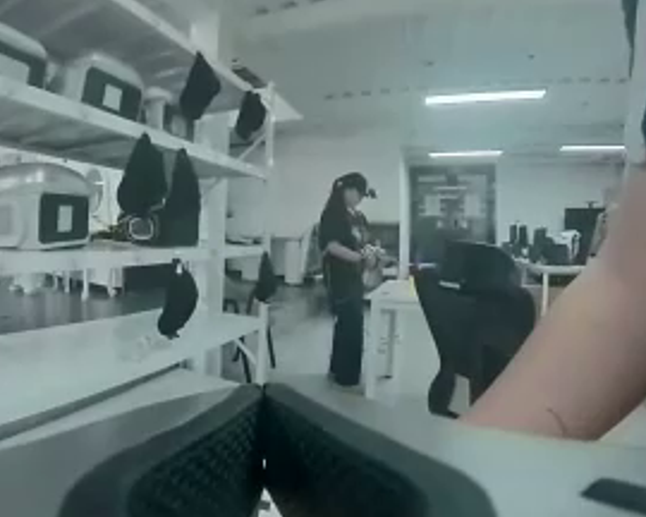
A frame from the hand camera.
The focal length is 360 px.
How far into the scene is the surface at (116, 96), counting from the camera (meters)? Answer: Approximately 1.00 m.
Find the depth of the surface at (484, 290). Use meters. Answer: Approximately 1.15 m.
At what distance from the camera does the surface at (510, 288) appear (meters)? Answer: Approximately 1.09 m.
How far away from the viewer does the surface at (264, 345) sit (meters)? Answer: Approximately 2.15 m.
What is the depth value of the surface at (431, 238) (meters)? Answer: Approximately 5.75 m.
From where the camera is, is the surface at (173, 355) the more distant one compared to the surface at (381, 77)? Answer: No.
